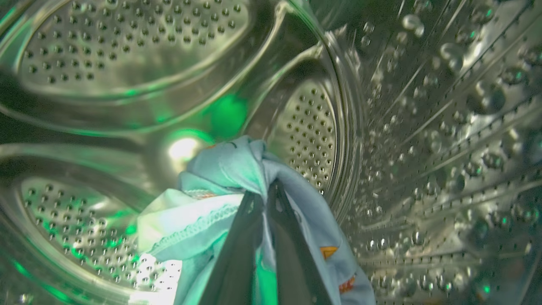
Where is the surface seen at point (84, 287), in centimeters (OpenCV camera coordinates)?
(-25.4, 19.1, 26.8)

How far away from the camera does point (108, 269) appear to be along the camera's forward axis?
0.935 feet

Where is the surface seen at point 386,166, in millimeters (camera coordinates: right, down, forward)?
(150, 24, 269)

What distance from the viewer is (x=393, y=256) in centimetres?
23.7

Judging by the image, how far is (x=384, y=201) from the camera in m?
0.27

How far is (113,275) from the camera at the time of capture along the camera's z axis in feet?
0.94

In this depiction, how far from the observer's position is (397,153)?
0.25 m

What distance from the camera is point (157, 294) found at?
30.7cm

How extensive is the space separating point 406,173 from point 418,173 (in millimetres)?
15

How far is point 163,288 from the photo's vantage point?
30.2cm

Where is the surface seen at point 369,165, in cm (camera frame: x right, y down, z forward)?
(14.0, 2.6, 29.6)

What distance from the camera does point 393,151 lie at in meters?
0.26

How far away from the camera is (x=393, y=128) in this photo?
0.839ft
